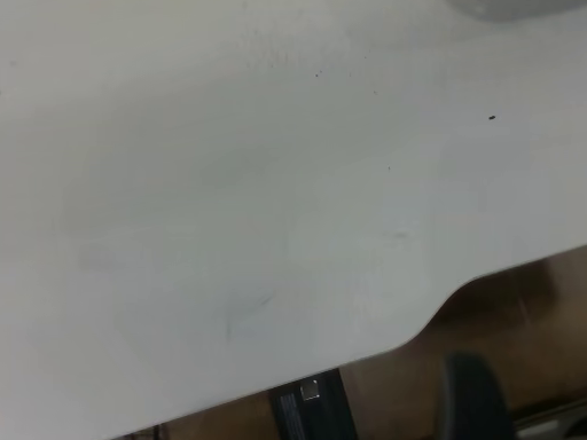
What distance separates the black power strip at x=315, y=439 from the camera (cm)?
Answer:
108.3
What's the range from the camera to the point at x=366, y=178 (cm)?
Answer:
41.3
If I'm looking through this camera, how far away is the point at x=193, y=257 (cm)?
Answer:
40.5
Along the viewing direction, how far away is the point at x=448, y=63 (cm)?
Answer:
42.7
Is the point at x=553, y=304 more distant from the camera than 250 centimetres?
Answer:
No
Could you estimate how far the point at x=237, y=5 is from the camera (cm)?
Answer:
43.6
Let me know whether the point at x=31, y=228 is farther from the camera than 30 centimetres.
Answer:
Yes
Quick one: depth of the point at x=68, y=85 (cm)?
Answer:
42.6
